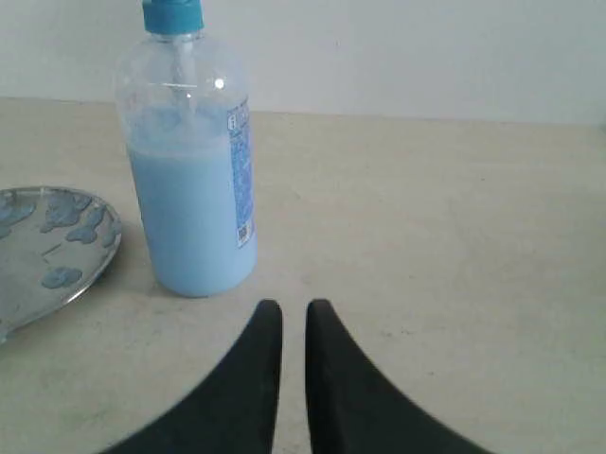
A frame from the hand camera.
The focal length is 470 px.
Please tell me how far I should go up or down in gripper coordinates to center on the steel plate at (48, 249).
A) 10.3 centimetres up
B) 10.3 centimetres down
B
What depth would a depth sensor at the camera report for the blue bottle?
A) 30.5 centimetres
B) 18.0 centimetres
A
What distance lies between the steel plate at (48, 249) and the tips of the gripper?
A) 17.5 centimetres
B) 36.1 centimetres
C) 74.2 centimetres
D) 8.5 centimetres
B
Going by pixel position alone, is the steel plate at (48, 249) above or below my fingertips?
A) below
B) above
B
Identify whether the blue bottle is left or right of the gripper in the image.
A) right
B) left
B
